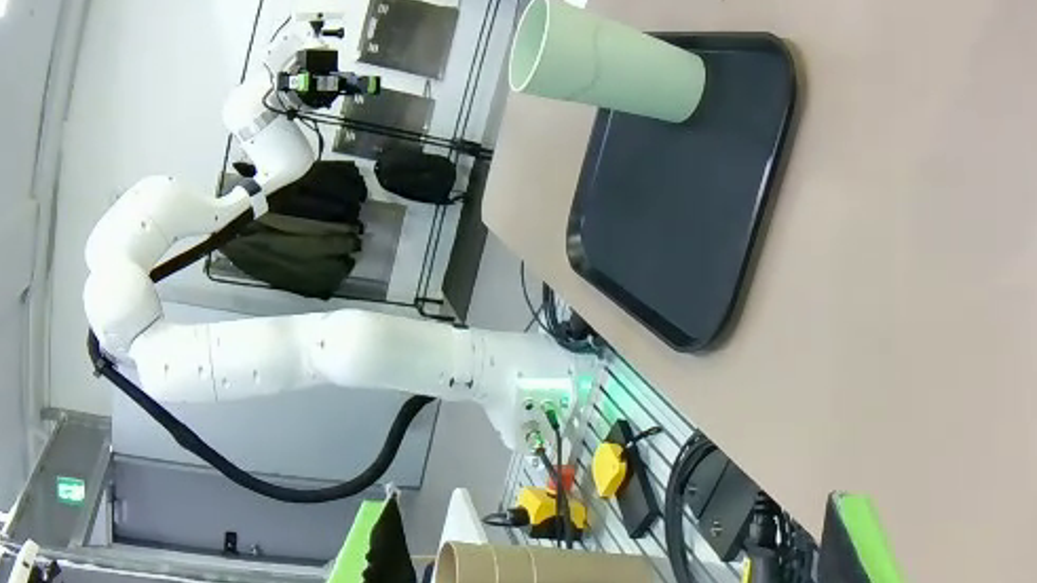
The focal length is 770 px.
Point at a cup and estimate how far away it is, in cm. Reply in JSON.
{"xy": [571, 53], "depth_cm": 59.0}
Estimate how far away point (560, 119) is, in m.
0.97
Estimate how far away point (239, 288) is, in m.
4.29
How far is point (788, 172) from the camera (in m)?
0.54
